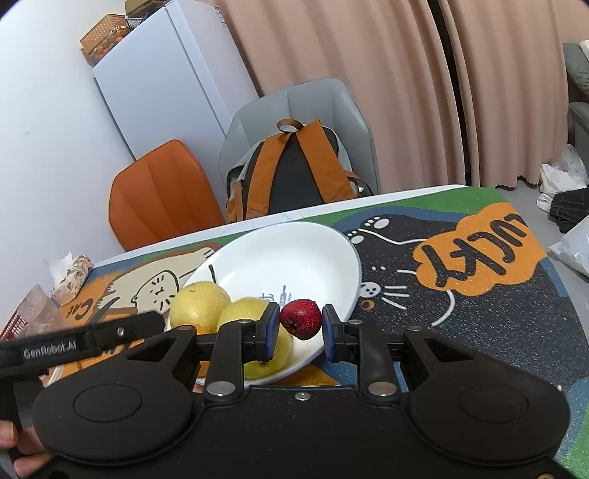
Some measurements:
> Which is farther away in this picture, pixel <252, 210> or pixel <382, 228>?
Pixel <252, 210> is farther.
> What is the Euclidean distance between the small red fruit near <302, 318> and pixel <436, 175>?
Close to 1.52 meters.
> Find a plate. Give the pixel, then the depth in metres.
<295, 258>, 0.30 meters
